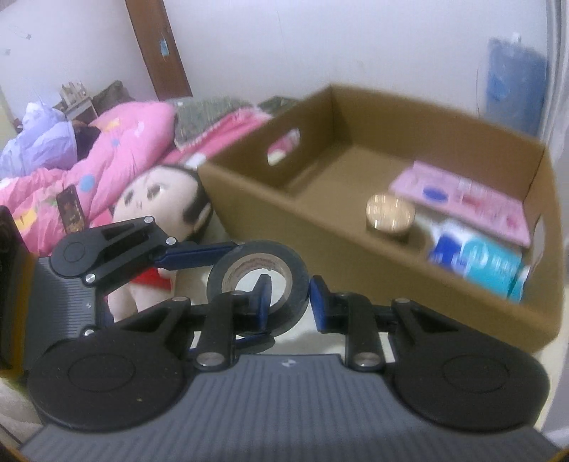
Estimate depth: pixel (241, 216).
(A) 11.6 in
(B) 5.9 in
(A)
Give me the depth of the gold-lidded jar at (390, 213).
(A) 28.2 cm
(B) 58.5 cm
(A)
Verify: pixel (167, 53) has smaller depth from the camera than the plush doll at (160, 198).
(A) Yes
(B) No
(B)
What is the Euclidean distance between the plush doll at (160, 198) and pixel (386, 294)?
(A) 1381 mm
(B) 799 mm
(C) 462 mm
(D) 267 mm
(D)
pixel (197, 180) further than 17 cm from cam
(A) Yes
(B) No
(A)
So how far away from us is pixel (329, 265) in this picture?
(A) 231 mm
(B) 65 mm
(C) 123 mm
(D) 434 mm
(A)
